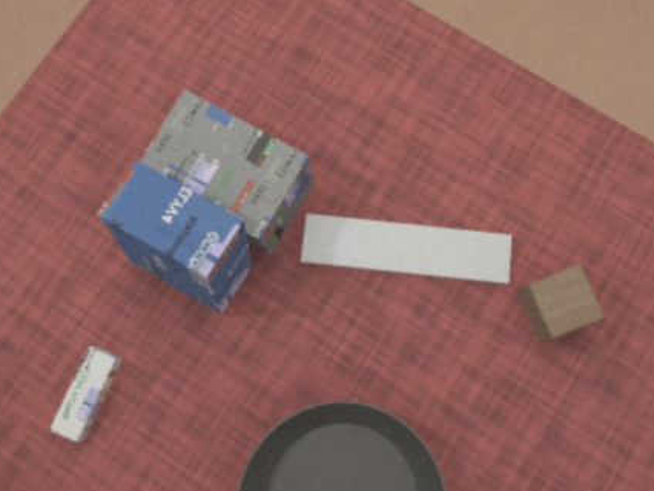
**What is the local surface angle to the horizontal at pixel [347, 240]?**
0 deg

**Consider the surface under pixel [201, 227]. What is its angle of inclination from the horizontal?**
11 deg

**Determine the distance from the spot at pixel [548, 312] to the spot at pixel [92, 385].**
287 millimetres

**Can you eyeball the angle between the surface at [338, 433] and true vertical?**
90 deg

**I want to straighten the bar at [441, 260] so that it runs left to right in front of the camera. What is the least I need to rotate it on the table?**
7 deg

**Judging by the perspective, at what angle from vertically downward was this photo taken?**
9 deg

